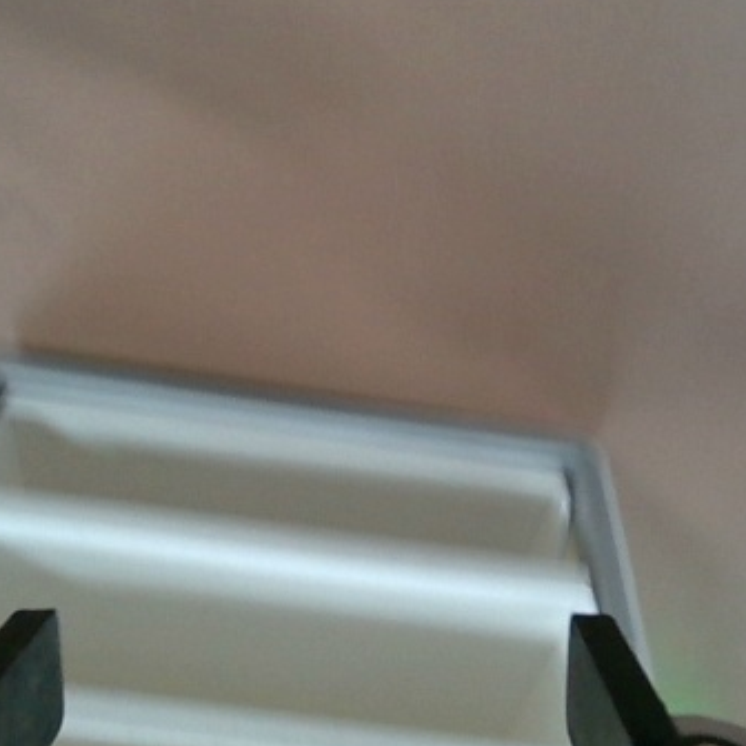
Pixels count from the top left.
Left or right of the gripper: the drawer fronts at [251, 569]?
left
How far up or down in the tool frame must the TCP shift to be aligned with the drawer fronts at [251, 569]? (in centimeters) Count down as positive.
4.2
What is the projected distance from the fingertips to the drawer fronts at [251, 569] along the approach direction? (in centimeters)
16.3
